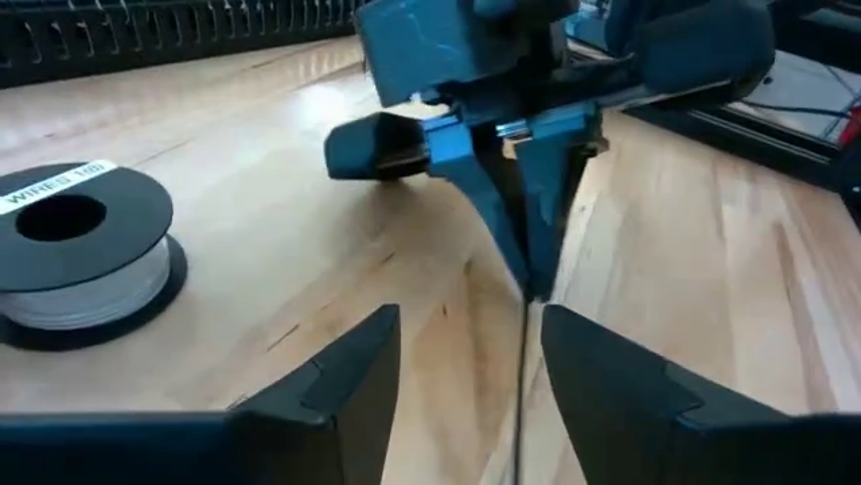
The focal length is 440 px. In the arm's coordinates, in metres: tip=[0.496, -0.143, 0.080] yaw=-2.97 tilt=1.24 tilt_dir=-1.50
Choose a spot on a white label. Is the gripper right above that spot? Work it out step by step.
White label: at (51, 186)
Where the gripper would land: (409, 450)
Gap right in the picture ≈ -0.149 m
Gap up in the picture ≈ 0.068 m
Picture right, in the arm's axes = (cos(yaw), sin(yaw)) = (cos(-2.97), sin(-2.97)) = (-0.985, -0.171)
Picture up, in the arm's axes = (-sin(yaw), cos(yaw)) = (0.171, -0.985)
Move = gap right * picture right + gap up * picture up = -0.149 * (-0.985, -0.171) + 0.068 * (0.171, -0.985) = (0.158, -0.042) m
Target = tip + move = (0.496, -0.143) + (0.158, -0.042) = (0.654, -0.185) m
Distance to move = sqrt(0.158^2 + (-0.042)^2) = 0.163 m
Lined up (within 0.02 m)? 0.163 >= 0.02, so no
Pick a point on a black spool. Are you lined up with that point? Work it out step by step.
Black spool: at (97, 247)
Where the gripper would land: (409, 450)
Gap right in the picture ≈ -0.119 m
Gap up in the picture ≈ 0.042 m
Picture right, in the arm's axes = (cos(yaw), sin(yaw)) = (cos(-2.97), sin(-2.97)) = (-0.985, -0.171)
Picture up, in the arm's axes = (-sin(yaw), cos(yaw)) = (0.171, -0.985)
Move = gap right * picture right + gap up * picture up = -0.119 * (-0.985, -0.171) + 0.042 * (0.171, -0.985) = (0.124, -0.021) m
Target = tip + move = (0.496, -0.143) + (0.124, -0.021) = (0.620, -0.164) m
Distance to move = sqrt(0.124^2 + (-0.021)^2) = 0.126 m
Lined up (within 0.02 m)? 0.126 >= 0.02, so no
